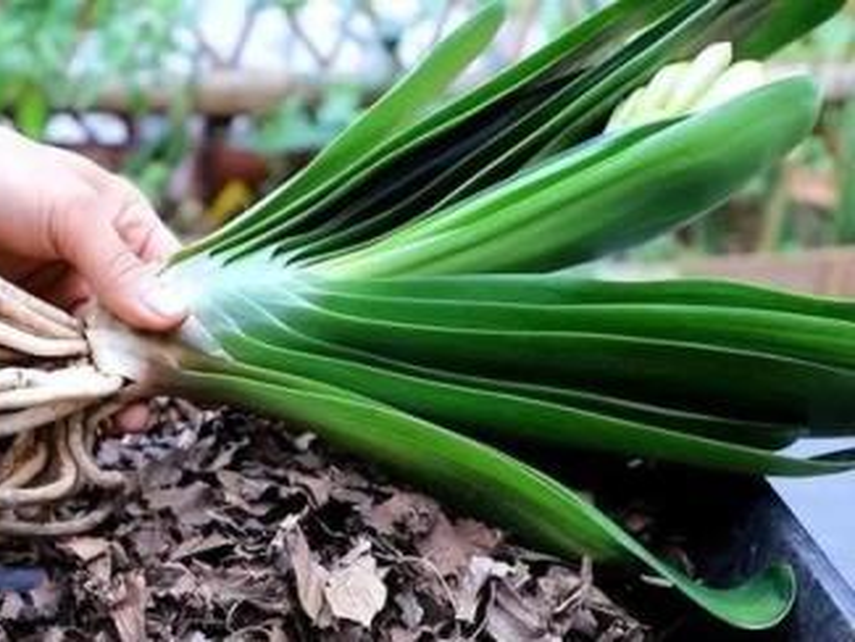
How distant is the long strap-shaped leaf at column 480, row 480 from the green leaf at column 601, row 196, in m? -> 0.157 m
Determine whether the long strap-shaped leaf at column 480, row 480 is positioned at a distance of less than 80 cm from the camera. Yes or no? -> No
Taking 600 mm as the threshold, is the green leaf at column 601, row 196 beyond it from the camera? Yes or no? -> Yes
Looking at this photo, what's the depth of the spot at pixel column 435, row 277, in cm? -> 144.3 cm
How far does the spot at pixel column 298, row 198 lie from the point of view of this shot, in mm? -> 1534 mm
